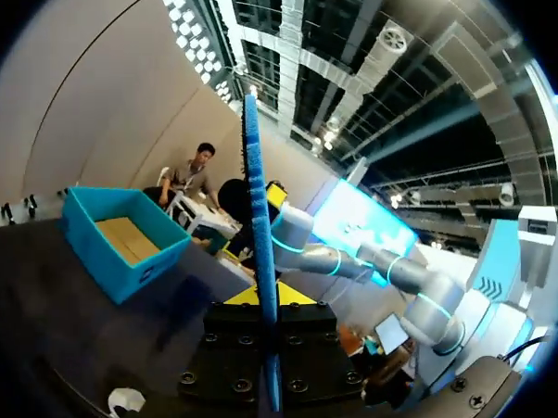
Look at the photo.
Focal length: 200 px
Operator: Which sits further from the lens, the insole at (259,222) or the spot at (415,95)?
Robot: The spot at (415,95).
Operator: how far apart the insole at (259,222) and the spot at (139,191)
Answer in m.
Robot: 0.77 metres.
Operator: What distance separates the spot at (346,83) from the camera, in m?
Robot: 3.54 metres.
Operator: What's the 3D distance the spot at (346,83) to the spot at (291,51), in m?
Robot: 1.46 metres.
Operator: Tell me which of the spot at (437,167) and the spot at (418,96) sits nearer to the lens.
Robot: The spot at (418,96).
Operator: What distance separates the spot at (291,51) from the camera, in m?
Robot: 3.42 metres.
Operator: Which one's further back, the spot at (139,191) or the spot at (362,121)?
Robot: The spot at (362,121).
